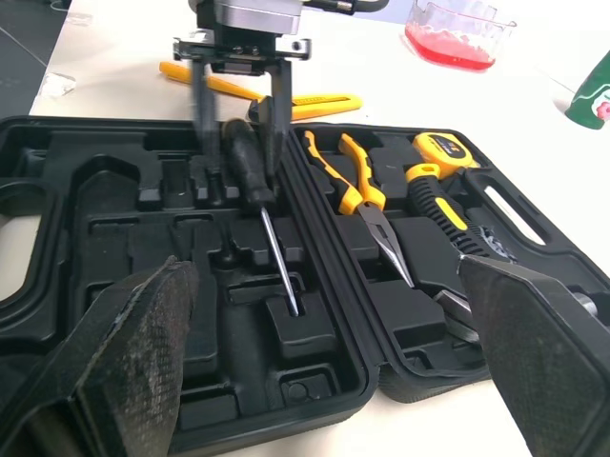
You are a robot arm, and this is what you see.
[request] Which is nearer in depth, pixel (192, 156) or pixel (562, 328)?
[reply] pixel (562, 328)
[request] what is distance of pixel (96, 57) to the camera
I need it in cm.
[reply] 39.2
[request] Now find how far pixel (522, 357) is from pixel (245, 210). I need it in cm.
[reply] 19.4
